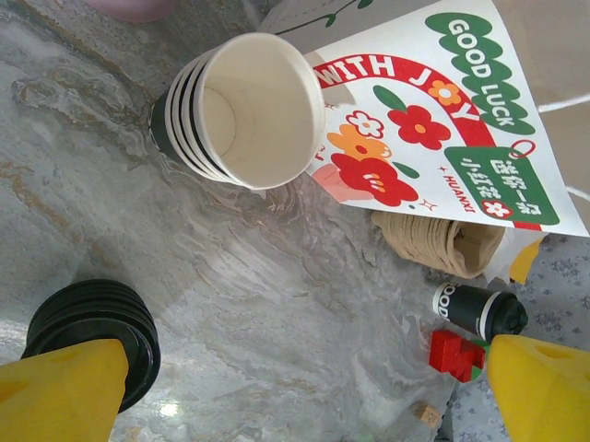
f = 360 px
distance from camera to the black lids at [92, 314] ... 0.25 m
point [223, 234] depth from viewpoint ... 0.38 m
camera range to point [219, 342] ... 0.40 m
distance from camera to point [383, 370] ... 0.58 m
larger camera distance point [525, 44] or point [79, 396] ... point [525, 44]
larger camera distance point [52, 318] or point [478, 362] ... point [478, 362]
